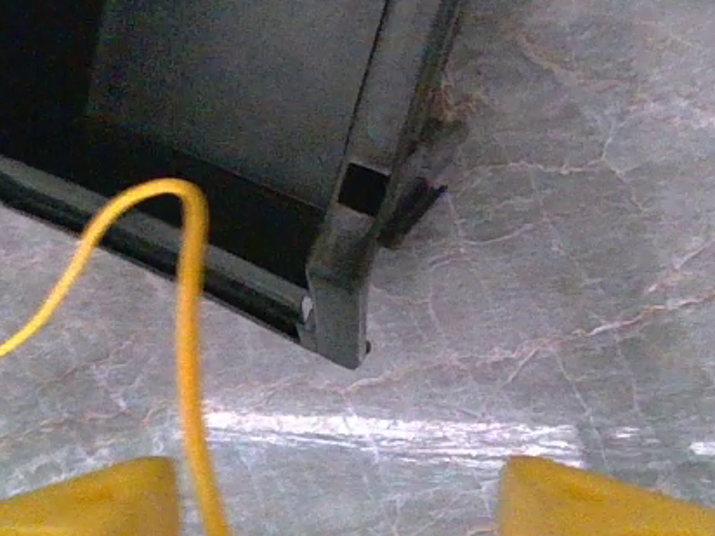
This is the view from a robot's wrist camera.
Of the box at (245, 32) and the spot at pixel (11, 368), the camera is farther from the spot at pixel (11, 368).
The camera sees the spot at pixel (308, 207) at a depth of 7.5 inches.
The camera is separated from the spot at pixel (552, 330) by 7.2 inches.
Given the spot at pixel (283, 417) and the spot at pixel (596, 54), the farther one from the lens is the spot at pixel (283, 417).
Along the camera's viewing axis, the spot at pixel (210, 49) is 7.3 inches out.
The distance from the camera to the spot at pixel (68, 294) is 8.9 inches.
